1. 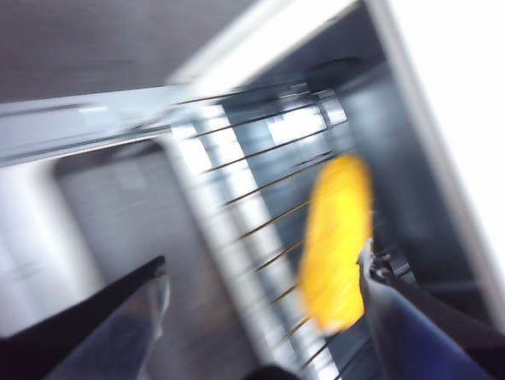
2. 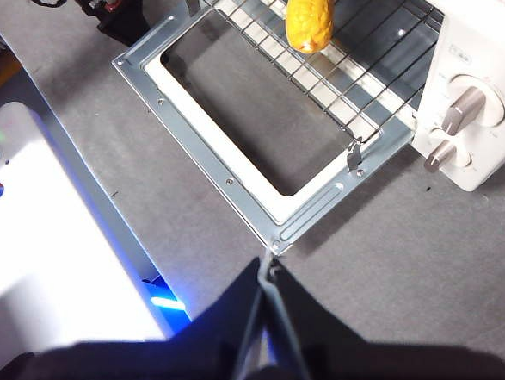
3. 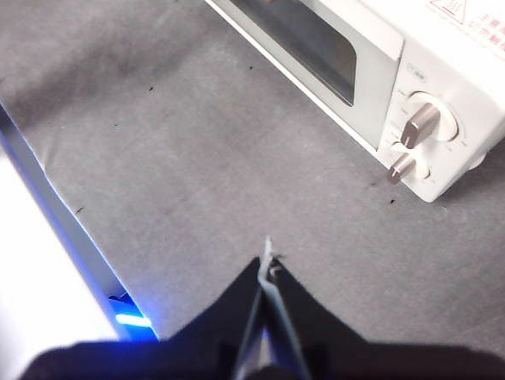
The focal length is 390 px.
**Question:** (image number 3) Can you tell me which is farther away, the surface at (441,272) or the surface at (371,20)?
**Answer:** The surface at (441,272)

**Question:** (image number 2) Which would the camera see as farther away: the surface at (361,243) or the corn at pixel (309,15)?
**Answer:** The surface at (361,243)

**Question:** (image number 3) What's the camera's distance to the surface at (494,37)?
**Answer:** Approximately 7.2in

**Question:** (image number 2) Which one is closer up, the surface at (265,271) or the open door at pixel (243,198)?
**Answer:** The surface at (265,271)

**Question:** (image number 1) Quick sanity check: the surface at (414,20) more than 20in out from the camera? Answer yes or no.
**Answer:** No

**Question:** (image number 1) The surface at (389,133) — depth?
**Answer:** Approximately 15.4in

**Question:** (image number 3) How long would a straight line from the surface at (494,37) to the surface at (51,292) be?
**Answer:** Approximately 17.2in

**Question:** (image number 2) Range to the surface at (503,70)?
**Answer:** Approximately 7.3in

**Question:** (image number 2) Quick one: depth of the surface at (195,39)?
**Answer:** Approximately 18.8in

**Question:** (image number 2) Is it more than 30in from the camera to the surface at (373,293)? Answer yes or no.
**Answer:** No

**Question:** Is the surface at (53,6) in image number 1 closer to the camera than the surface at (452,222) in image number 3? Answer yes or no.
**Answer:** Yes

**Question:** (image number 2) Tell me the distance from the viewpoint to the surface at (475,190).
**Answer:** Approximately 13.8in

